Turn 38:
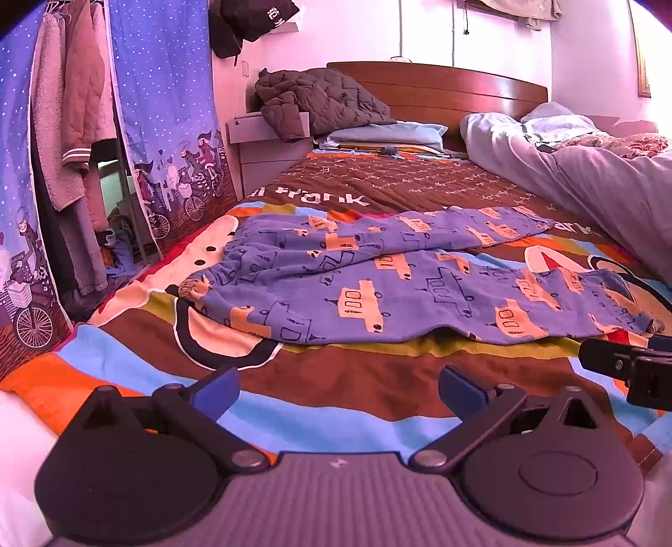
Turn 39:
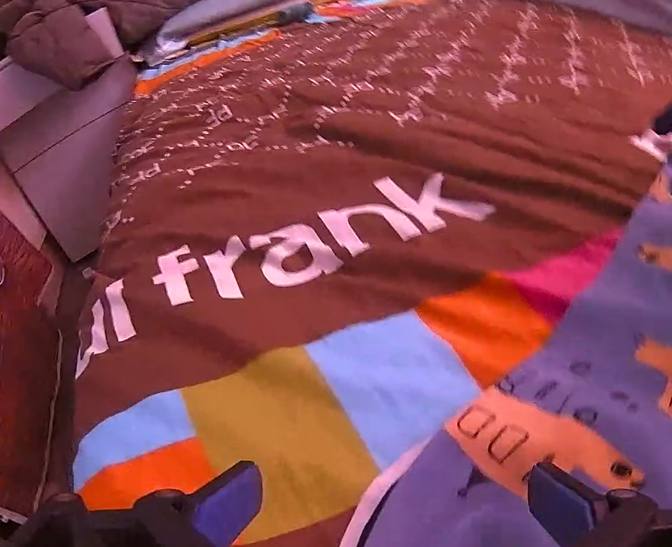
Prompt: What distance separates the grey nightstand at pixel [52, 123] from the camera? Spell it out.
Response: Ninety-six centimetres

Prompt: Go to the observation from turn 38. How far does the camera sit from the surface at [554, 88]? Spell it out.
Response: One hundred thirty-seven centimetres

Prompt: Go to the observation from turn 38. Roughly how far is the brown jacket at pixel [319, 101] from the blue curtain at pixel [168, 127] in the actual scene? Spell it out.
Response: Seventy-six centimetres

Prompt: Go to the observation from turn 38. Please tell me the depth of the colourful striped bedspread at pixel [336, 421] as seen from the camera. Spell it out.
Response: Eighteen centimetres

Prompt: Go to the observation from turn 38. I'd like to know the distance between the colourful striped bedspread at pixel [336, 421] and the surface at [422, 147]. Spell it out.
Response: One hundred fifty-one centimetres

